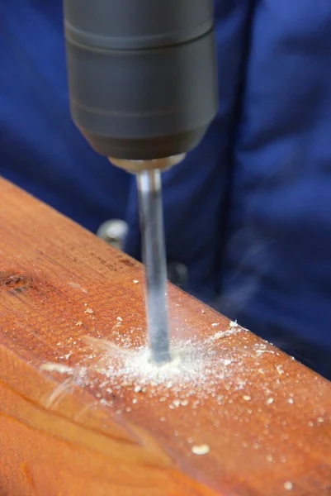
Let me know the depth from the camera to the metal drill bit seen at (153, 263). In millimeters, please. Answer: That's 306 mm.
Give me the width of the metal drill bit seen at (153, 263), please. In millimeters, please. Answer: Around 6 mm, I'd say.
